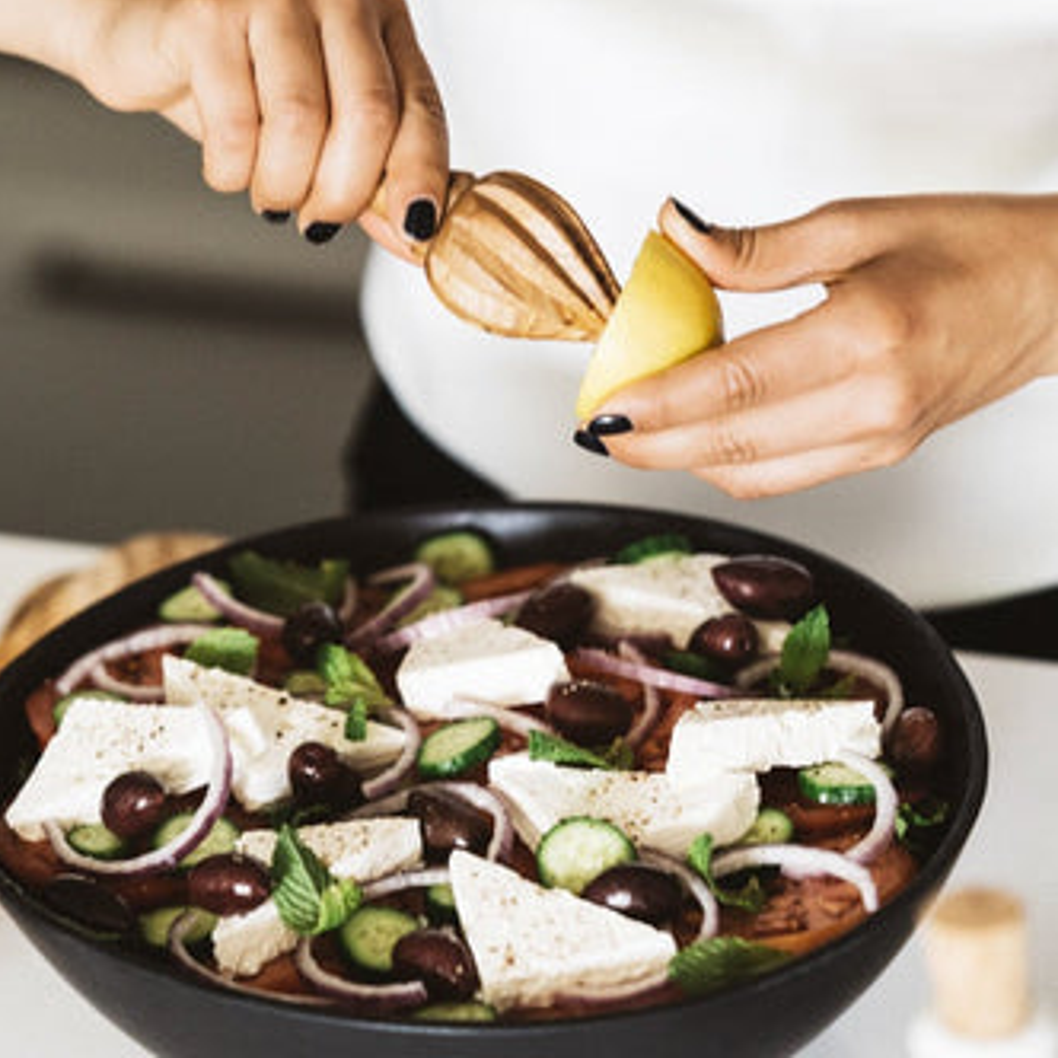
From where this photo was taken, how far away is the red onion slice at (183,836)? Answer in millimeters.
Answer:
Close to 957 mm.
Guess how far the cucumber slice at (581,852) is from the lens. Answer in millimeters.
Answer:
I'd say 926 mm.
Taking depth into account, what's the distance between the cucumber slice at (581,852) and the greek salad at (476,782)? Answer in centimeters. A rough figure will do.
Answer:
Just about 6 cm.
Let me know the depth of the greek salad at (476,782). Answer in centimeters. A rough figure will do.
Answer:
It's roughly 98 cm from the lens.
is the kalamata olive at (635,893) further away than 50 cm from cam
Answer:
yes
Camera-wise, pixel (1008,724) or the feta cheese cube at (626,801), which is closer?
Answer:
Closer: the feta cheese cube at (626,801)
